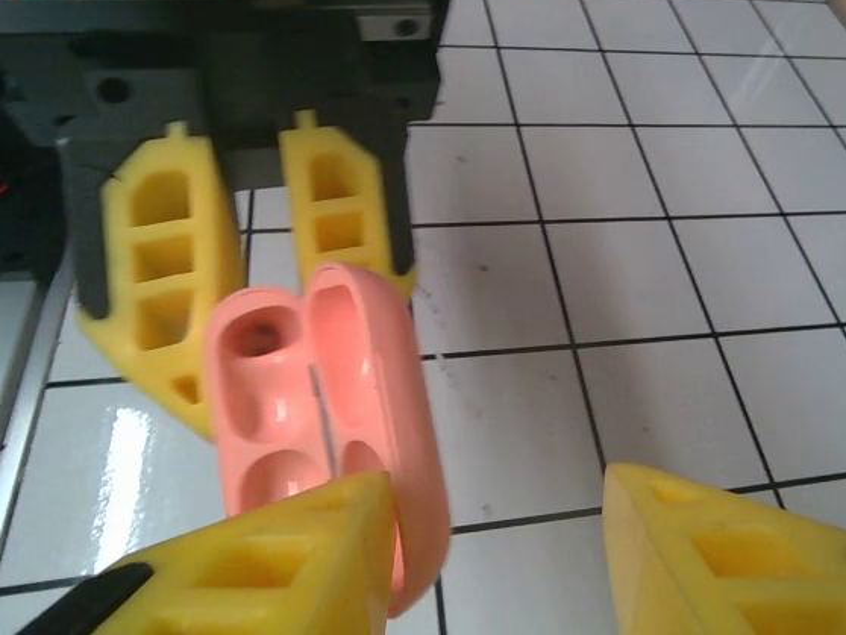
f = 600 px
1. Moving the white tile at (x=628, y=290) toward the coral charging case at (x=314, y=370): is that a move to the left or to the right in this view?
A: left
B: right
A: left
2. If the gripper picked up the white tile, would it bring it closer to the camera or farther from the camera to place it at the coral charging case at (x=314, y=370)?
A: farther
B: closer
B: closer
